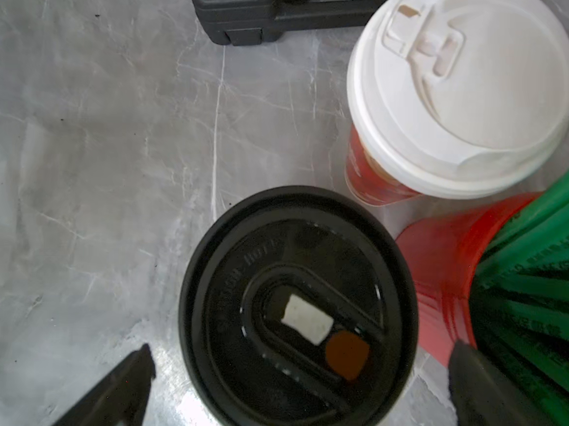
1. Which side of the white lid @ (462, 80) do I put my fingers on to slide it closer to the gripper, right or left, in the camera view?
right
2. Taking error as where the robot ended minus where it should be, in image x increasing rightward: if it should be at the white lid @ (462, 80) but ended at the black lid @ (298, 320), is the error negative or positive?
negative
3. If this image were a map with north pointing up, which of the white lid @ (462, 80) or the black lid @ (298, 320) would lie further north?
the white lid
